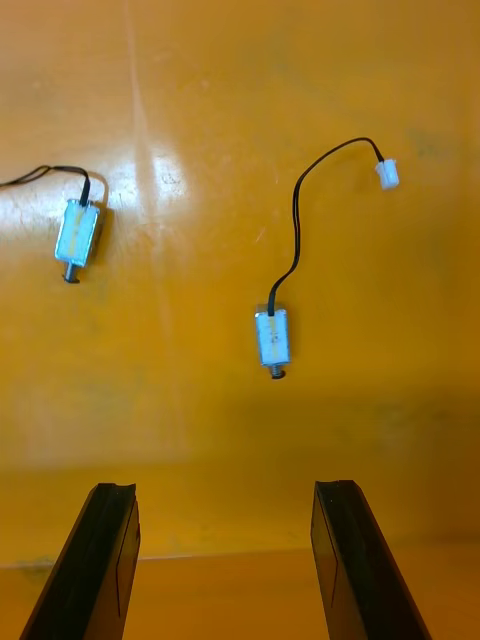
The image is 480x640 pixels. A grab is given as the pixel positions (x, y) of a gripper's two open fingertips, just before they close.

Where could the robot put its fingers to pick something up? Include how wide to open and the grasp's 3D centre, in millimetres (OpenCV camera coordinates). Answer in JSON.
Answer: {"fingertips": [[226, 329], [316, 324]], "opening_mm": 34, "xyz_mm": [15, 6, 148]}

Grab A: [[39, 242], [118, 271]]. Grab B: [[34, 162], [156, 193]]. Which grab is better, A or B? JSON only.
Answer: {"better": "A", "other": "slips"}

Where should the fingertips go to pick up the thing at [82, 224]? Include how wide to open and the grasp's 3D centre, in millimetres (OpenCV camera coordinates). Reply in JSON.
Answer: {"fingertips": [[38, 217], [131, 248]], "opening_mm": 34, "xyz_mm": [-52, -28, 140]}

